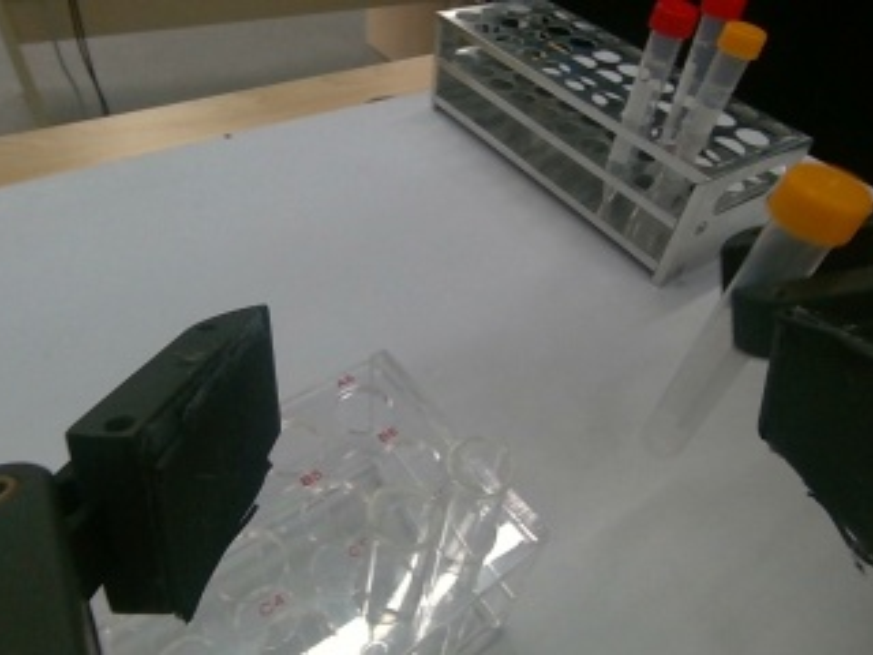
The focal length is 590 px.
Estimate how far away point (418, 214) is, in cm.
37.1
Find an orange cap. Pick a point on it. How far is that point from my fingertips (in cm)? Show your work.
Where the fingertips would meet: pixel (510, 337), depth ≈ 11.2 cm
Orange cap: pixel (822, 203), depth ≈ 13.8 cm
Ahead = object depth - fingertip depth = 13.8 - 11.2 = 2.6 cm
Right of the fingertips ≈ 7.6 cm
Down from the fingertips ≈ -3.1 cm
Straight-line distance = sqrt(ahead^2 + right^2 + down^2) = sqrt(2.6^2 + 7.6^2 + (-3.1)^2) = 8.6 cm
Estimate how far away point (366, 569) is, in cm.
14.7
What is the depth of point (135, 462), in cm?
6.4
